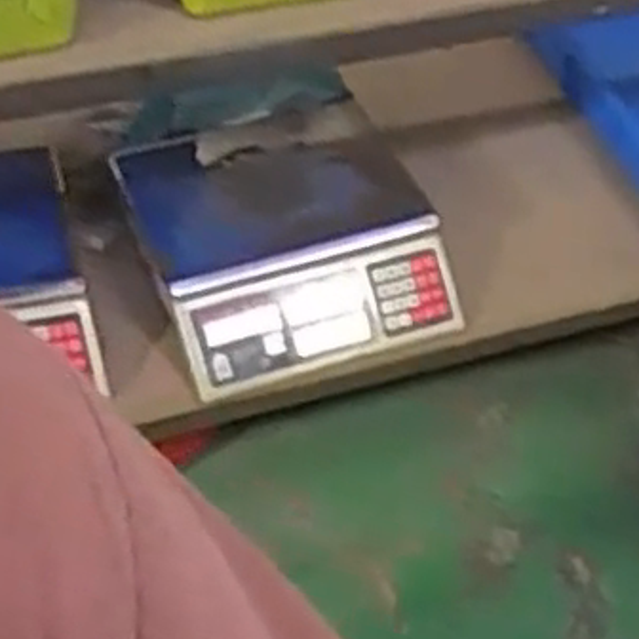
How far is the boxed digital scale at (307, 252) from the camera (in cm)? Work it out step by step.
Opposite edges: (158, 291), (435, 211)
Actual size ≈ 29.8 cm
Size in the image = √((435 − 158)² + (291 − 211)²) = 288 px
Focal length ≈ 1220 px
Depth = focal length × actual size ÷ size in the image = 1220 × 29.8 ÷ 288 = 126.2 cm
